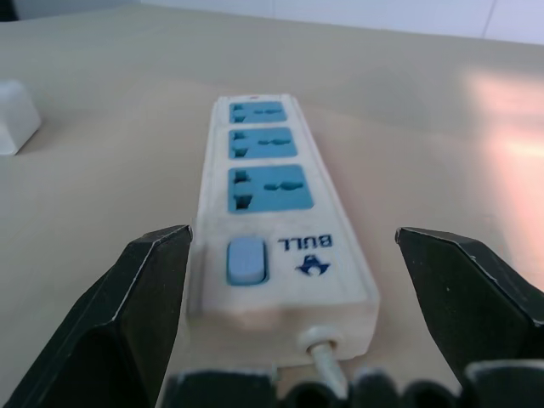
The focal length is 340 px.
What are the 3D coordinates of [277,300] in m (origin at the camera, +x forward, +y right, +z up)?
(0.096, 0.003, -0.028)

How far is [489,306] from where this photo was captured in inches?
2.53

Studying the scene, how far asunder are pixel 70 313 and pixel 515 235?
0.19 m

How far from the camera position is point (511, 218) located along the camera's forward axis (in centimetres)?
17.6

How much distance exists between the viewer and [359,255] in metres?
0.11

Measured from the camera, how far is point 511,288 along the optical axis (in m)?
0.06

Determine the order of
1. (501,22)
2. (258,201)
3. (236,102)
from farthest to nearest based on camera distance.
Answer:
1. (501,22)
2. (236,102)
3. (258,201)

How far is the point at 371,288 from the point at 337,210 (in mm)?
38

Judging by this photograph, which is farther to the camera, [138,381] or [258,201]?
[258,201]

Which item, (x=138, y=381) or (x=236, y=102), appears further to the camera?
(x=236, y=102)

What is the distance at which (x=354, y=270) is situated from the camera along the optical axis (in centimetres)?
10.5

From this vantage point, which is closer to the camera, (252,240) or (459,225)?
(252,240)

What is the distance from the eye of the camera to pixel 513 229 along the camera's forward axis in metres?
0.17

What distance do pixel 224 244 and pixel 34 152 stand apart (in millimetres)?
186

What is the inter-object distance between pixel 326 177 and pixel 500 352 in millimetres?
98

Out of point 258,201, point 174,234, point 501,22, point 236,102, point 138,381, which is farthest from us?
point 501,22

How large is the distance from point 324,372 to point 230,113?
0.16m

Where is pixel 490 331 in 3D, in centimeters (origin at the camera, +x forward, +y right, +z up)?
(6.4, 4.3, -2.5)

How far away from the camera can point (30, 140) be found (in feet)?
0.77

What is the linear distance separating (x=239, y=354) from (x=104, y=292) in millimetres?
49

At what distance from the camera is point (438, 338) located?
0.08 m

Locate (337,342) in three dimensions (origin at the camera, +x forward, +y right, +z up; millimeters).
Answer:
(102, 21, -43)

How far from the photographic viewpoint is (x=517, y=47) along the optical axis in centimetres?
44.0
